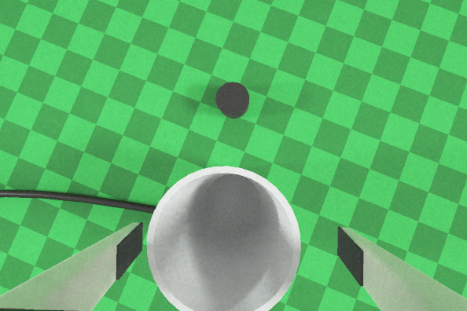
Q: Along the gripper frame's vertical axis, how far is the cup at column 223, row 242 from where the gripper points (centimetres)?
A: 1.7 centimetres down
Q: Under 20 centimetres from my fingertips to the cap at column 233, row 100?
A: yes
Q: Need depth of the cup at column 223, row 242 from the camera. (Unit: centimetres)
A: ~18.7 centimetres
